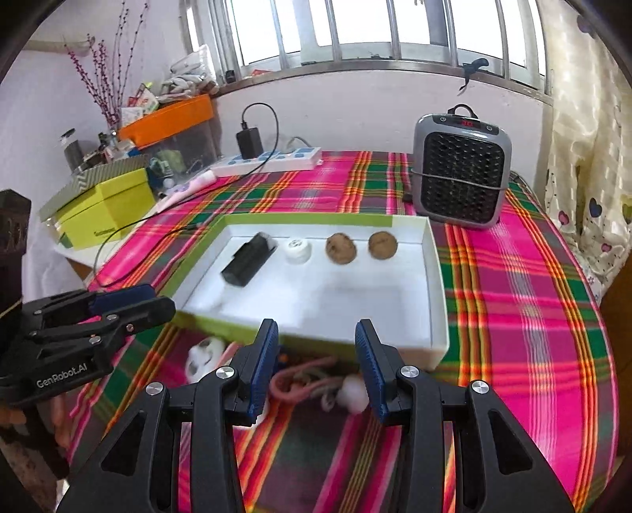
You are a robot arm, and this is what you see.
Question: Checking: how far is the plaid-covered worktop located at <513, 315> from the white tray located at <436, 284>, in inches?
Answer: My estimate is 3.6 in.

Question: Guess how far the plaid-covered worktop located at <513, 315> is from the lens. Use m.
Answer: It's roughly 0.164 m from the lens.

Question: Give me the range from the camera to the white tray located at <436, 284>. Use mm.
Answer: About 175 mm.

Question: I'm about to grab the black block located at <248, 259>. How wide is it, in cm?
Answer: I'd put it at 3.2 cm.

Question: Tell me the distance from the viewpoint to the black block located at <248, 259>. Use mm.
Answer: That's 243 mm.

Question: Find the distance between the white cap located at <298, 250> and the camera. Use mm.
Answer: 241 mm, roughly.

